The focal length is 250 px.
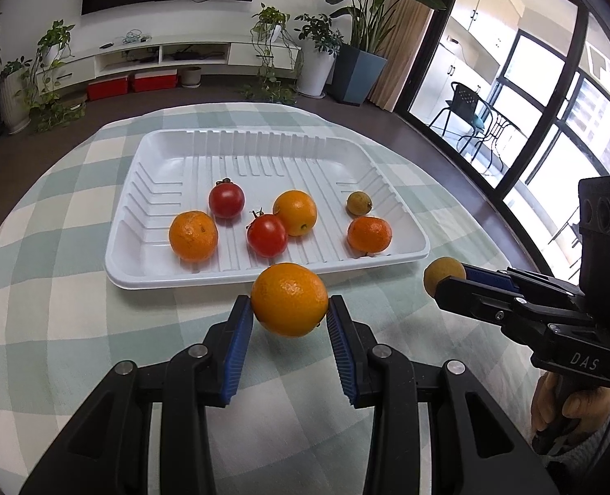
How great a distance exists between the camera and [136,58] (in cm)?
125.1

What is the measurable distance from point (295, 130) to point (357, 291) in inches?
11.03

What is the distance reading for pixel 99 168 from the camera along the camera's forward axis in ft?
0.711

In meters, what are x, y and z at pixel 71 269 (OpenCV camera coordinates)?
(-0.190, 0.020, 0.142)

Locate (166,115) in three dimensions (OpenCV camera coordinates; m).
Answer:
(-0.217, -0.211, 0.321)

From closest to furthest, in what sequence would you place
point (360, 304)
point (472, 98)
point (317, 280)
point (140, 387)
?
point (140, 387) < point (317, 280) < point (360, 304) < point (472, 98)

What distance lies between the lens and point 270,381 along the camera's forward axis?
5.88 inches

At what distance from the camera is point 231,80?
6.024 ft

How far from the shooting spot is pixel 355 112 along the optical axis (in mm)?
2054

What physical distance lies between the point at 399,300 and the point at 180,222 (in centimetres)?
19.6

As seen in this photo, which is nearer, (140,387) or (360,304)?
(140,387)

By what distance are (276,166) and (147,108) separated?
1.622 m

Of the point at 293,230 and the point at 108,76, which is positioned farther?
the point at 108,76

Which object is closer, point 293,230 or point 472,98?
point 293,230

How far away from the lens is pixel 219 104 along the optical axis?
14.98 inches

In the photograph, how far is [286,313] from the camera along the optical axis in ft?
0.363

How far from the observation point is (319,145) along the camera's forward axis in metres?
0.320

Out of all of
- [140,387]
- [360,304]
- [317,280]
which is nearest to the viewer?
[140,387]

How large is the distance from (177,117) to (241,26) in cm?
196.7

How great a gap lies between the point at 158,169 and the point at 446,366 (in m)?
0.298

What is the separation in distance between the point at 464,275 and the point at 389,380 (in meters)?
0.097

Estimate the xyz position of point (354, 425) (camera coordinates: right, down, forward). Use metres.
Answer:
(0.036, 0.122, 0.141)

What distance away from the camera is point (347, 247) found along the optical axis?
24.3cm
